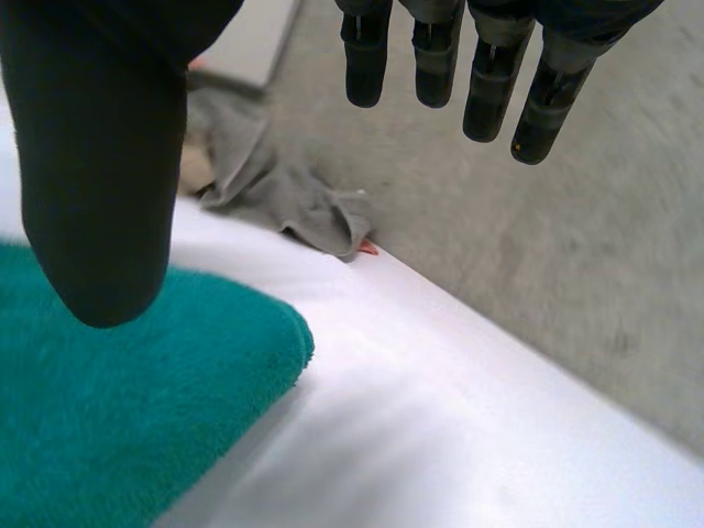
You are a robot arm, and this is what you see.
### What's the camera's distance to pixel (317,103) (meters)?
0.841 metres

### What's the camera's distance to pixel (648,458) (meters)?
0.447 metres

### What's the camera's distance to pixel (635,410) (meters)?
0.539 metres

